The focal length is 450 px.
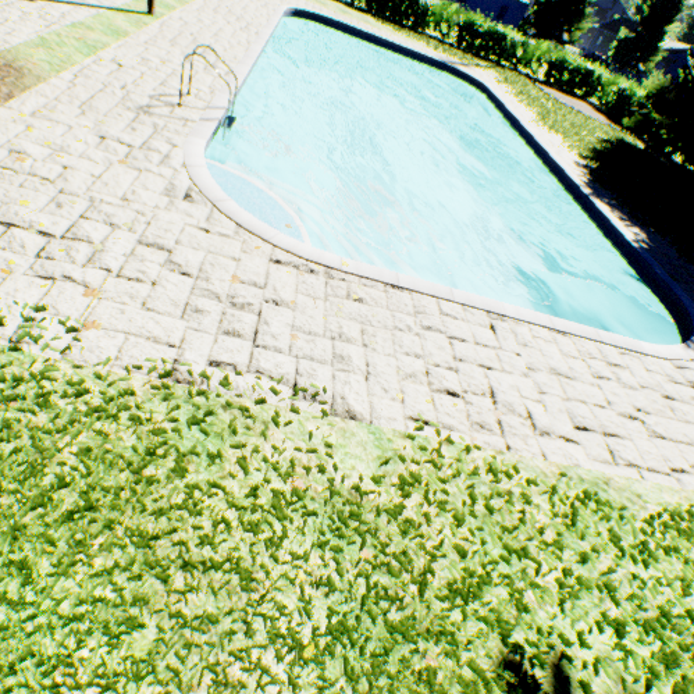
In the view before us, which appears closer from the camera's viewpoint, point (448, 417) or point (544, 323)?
point (448, 417)

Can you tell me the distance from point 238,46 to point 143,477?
1269 centimetres

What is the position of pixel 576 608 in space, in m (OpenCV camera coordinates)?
(1.82, 2.07, 3.77)

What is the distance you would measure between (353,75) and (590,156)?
12020 mm

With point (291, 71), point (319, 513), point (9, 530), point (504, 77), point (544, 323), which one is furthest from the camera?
point (504, 77)

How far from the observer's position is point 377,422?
4.35 metres

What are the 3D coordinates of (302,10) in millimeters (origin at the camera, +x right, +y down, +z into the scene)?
(-2014, -15139, 18972)

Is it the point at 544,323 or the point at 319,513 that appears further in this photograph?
the point at 544,323

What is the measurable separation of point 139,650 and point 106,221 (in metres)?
4.27

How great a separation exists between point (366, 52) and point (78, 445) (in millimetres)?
23459

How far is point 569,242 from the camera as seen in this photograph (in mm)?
12908

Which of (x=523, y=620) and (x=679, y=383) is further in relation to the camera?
(x=679, y=383)

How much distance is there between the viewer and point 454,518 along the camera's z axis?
3920mm

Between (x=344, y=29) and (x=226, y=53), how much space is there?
1230 centimetres

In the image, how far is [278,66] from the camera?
20.0 metres

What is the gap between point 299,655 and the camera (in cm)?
279

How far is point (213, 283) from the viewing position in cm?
489

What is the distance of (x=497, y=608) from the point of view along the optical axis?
346 cm

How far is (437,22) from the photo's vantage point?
85.9 feet

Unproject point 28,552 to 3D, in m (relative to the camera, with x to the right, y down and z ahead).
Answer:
(-1.94, 1.24, 2.71)

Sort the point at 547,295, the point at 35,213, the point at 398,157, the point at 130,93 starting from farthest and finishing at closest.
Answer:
the point at 398,157 → the point at 547,295 → the point at 130,93 → the point at 35,213

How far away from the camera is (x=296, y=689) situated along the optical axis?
8.88 feet

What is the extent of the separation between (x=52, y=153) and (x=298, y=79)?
1934 cm
